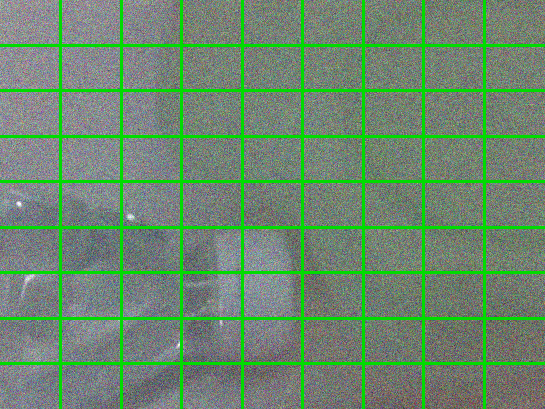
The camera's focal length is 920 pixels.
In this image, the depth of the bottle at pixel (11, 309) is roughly 8.3 inches.
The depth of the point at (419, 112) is 11.3 inches.
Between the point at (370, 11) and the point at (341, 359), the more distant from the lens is the point at (370, 11).
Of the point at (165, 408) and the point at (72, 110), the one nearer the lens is the point at (165, 408).
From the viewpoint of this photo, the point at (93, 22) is 11.7 inches away.
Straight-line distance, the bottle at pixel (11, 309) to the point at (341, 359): 3.5 inches.
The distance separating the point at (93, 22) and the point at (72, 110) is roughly 1.3 inches.
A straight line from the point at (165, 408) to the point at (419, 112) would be 4.7 inches long.
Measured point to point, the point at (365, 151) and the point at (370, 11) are 2.0 inches apart.
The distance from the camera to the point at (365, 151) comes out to 11.0 inches.
